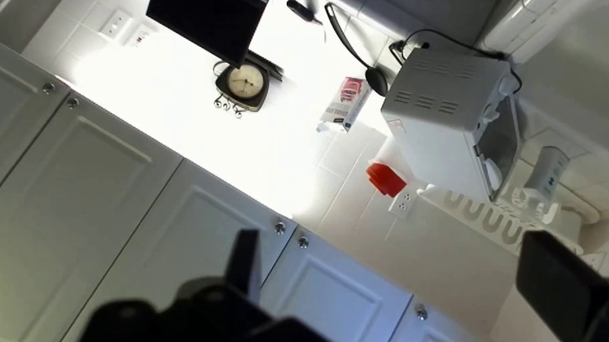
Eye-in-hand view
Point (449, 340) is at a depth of 51.9in.
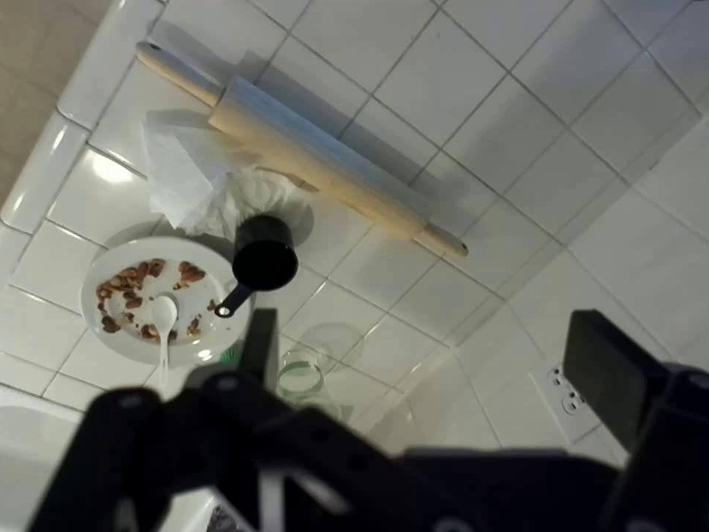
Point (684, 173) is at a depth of 27.1in.
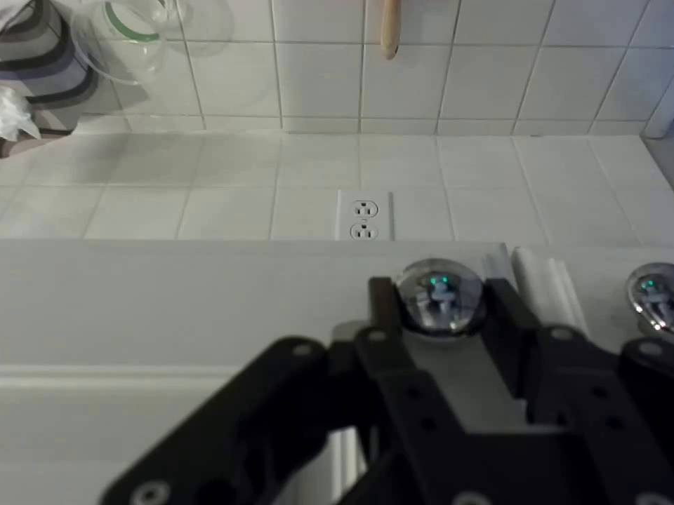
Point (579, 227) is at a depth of 25.2in.
